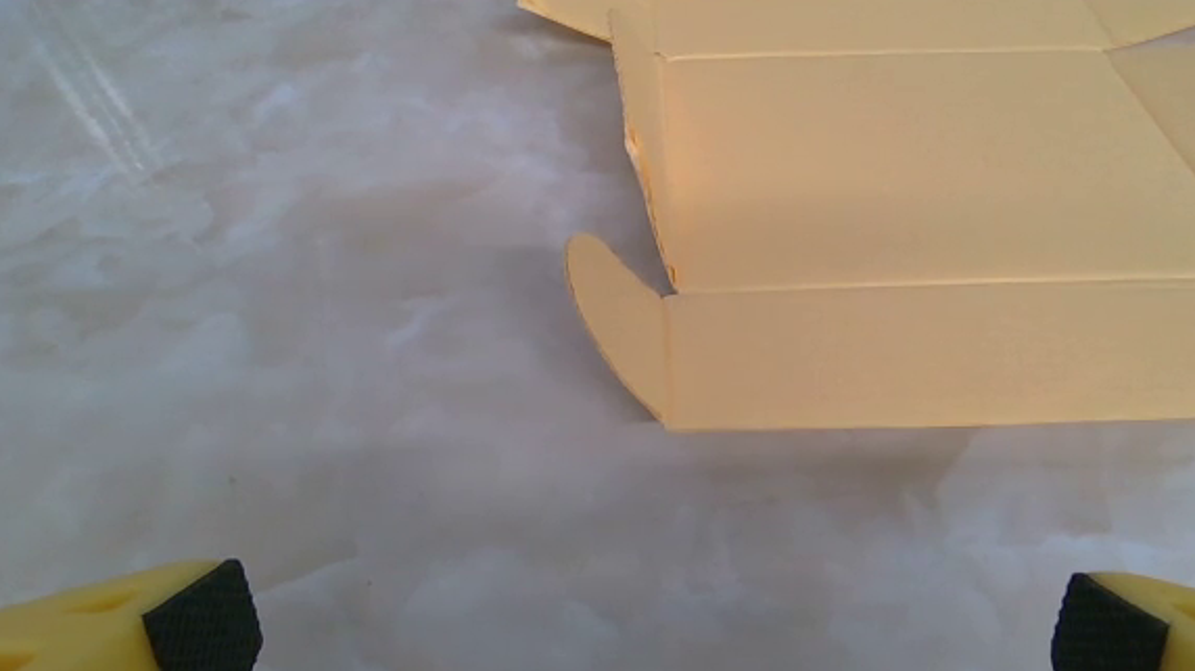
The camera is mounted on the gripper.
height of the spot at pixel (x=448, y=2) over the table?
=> around 0.0 inches
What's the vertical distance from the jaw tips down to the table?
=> around 2.4 inches
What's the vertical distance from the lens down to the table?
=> around 6.1 inches
